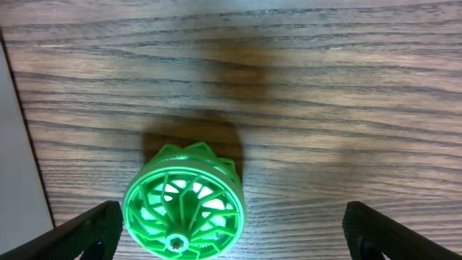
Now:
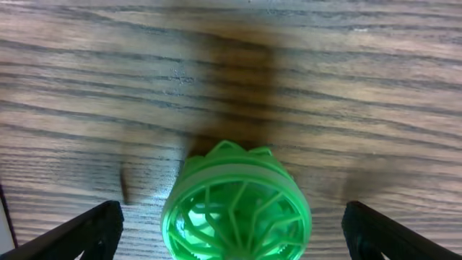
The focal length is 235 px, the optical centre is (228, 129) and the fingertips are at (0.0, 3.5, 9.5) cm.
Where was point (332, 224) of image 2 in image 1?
[327, 213]
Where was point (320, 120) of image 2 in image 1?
[308, 124]
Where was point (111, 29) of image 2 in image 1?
[133, 61]
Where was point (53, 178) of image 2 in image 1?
[88, 183]
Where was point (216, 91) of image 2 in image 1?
[219, 105]
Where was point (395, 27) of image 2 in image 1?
[364, 44]
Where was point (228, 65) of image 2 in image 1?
[227, 83]
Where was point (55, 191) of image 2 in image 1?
[89, 195]
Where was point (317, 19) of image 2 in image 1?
[298, 42]
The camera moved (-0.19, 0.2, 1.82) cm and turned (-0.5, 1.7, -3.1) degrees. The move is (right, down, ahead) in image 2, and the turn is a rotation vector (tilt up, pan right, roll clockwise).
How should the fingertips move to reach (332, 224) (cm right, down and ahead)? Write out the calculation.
In image 1: (327, 213)
Lens distortion: small
With the camera's turn undone = (327, 213) rotated by (0.5, -1.7, 3.1) degrees = (314, 215)
Parallax in x = 314 - 332 = -18 px
Pixels from centre = 314 - 228 = 86 px
Depth = (focal length * move right - pixels from centre * move ahead) / parallax = (235 * (-0.19) - 86 * 1.82) / (-18) = (-44.65 - 156.52) / (-18) = -201.17 / (-18) = 11.2 cm
Right of the camera = (x - centre x) * depth / focal length = (332 - 228) * 11.2 / 235 = 5.0 cm
Down from the camera = (y - centre y) * depth / focal length = (224 - 129) * 11.2 / 235 = 4.5 cm
Offset = (right, down, depth) - fingertips = (5.0, 4.5, 11.2) - (0.0, 3.5, 9.5) = (5.0, 1.0, 1.7) cm
Between the fingers? maybe
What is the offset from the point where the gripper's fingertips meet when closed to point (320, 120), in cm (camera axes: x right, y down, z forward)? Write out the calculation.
In image 1: (308, 124)
Lens distortion: small
With the camera's turn undone = (308, 124) rotated by (0.5, -1.7, 3.1) degrees = (301, 126)
Parallax in x = 301 - 320 = -19 px
Pixels from centre = 301 - 228 = 73 px
Depth = (focal length * move right - pixels from centre * move ahead) / parallax = (235 * (-0.19) - 73 * 1.82) / (-19) = (-44.65 - 132.86) / (-19) = -177.51 / (-19) = 9.3 cm
Right of the camera = (x - centre x) * depth / focal length = (320 - 228) * 9.3 / 235 = 3.6 cm
Down from the camera = (y - centre y) * depth / focal length = (120 - 129) * 9.3 / 235 = -0.4 cm
Offset = (right, down, depth) - fingertips = (3.6, -0.4, 9.3) - (0.0, 3.5, 9.5) = (3.6, -3.9, -0.2) cm
Between the fingers? no
